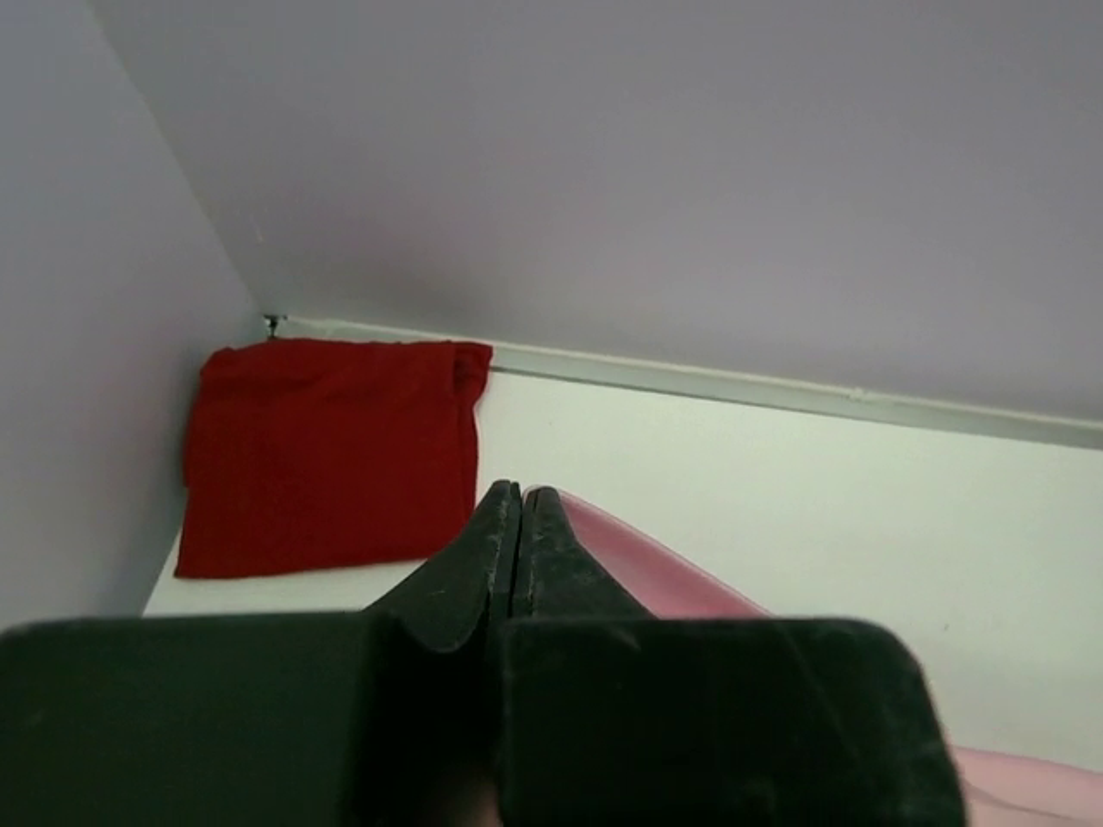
From where this photo was taken, how far away is the cloth? Round it. Tell me briefly.
58 centimeters, roughly.

For my lab report, what is the width of the cloth? Round it. Tell me briefly.
About 25 centimeters.

